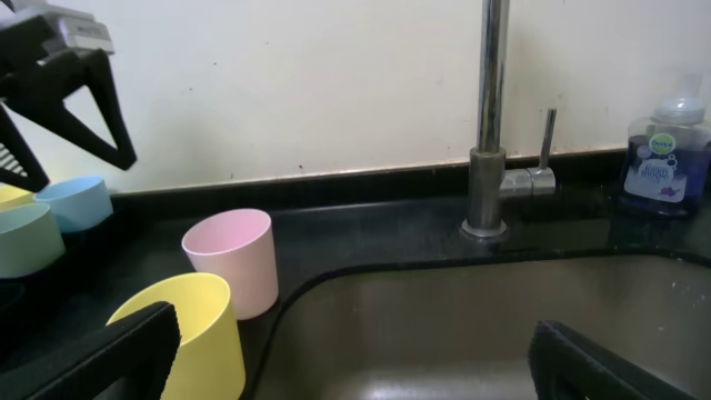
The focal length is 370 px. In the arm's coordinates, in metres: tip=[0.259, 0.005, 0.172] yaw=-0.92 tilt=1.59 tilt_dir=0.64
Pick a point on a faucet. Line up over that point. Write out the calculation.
Faucet: pixel (494, 182)
Spot straight below the gripper: below the picture
Offset right in the picture ≈ 0.129 m
Offset up in the picture ≈ 0.281 m
Picture right, in the arm's axes = (cos(yaw), sin(yaw)) = (cos(-0.92), sin(-0.92)) = (0.606, -0.796)
Picture up, in the arm's axes = (-sin(yaw), cos(yaw)) = (0.796, 0.606)
Move = offset right * picture right + offset up * picture up = 0.129 * (0.606, -0.796) + 0.281 * (0.796, 0.606) = (0.302, 0.068) m
Goal = tip + move = (0.259, 0.005) + (0.302, 0.068) = (0.561, 0.073) m
Length of the move = sqrt(0.302^2 + 0.068^2) = 0.310 m
Already lined up (within 0.02 m)? 0.310 >= 0.02, so no
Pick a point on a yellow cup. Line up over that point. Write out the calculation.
Yellow cup: pixel (206, 377)
Spot straight below the gripper: below the picture
Offset right in the picture ≈ -0.107 m
Offset up in the picture ≈ 0.074 m
Picture right, in the arm's axes = (cos(yaw), sin(yaw)) = (cos(-0.92), sin(-0.92)) = (0.606, -0.796)
Picture up, in the arm's axes = (-sin(yaw), cos(yaw)) = (0.796, 0.606)
Move = offset right * picture right + offset up * picture up = -0.107 * (0.606, -0.796) + 0.074 * (0.796, 0.606) = (-0.006, 0.130) m
Goal = tip + move = (0.259, 0.005) + (-0.006, 0.130) = (0.253, 0.135) m
Length of the move = sqrt((-0.006)^2 + 0.130^2) = 0.130 m
Already lined up (within 0.02 m)? 0.130 >= 0.02, so no
